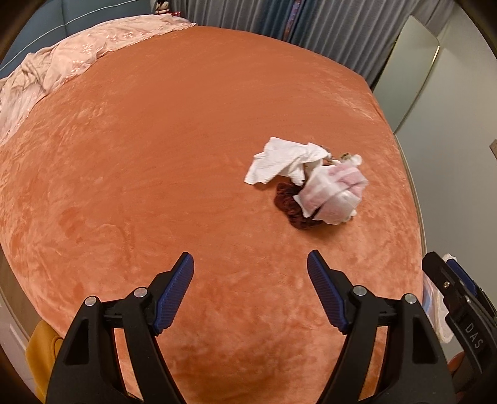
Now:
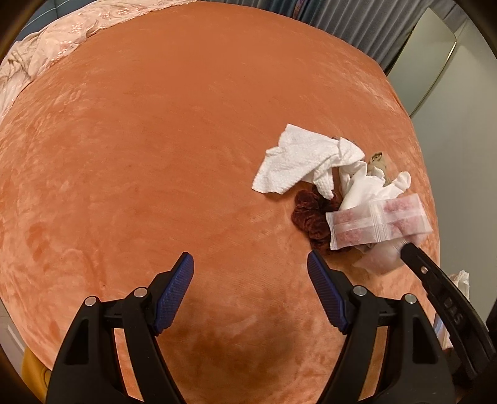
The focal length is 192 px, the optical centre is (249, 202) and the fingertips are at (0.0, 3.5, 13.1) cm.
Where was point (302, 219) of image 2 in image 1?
[281, 201]
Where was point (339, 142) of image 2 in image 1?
[307, 146]
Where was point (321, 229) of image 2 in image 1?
[294, 206]
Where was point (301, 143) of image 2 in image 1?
[280, 148]
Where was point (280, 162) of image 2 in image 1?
[264, 162]
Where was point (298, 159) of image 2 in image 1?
[276, 159]
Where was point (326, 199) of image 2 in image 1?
[297, 186]
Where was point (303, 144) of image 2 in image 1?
[281, 149]
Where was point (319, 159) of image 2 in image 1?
[291, 158]
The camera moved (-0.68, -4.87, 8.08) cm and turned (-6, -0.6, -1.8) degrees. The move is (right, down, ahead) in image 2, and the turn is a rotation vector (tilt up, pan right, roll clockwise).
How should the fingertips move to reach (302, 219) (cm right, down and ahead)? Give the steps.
Match in image 1: (281, 201)
Lens distortion: small
Without the rotation = (281, 201) rotated by (6, 0.6, 1.8) degrees = (284, 182)
Parallax in y = 182 - 219 = -37 px
Pixels from centre = 182 - 202 = -20 px
Depth = (focal length * move down - pixels from centre * move ahead) / parallax = (192 * (-4.87) - (-20) * 8.08) / (-37) = (-935.04 - (-161.6)) / (-37) = -773.44 / (-37) = 20.9 cm
Right of the camera ~ 5.9 cm
Down from the camera ~ 2.0 cm
From the fingertips = (right, down, depth) - fingertips = (5.9, 2.0, 20.9) - (0.0, 3.5, 13.1) = (5.9, -1.5, 7.8) cm
Between the fingers? no
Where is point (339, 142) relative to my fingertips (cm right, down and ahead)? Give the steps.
Match in image 1: (307, 146)
Lens distortion: too large to triangulate
Depth by eye ~ 21.0 cm
Right of the camera ~ 11.1 cm
Down from the camera ~ -7.4 cm
From the fingertips = (right, down, depth) - fingertips = (11.1, -7.4, 21.0) - (0.0, 3.5, 13.1) = (11.1, -10.9, 7.9) cm
Between the fingers? no
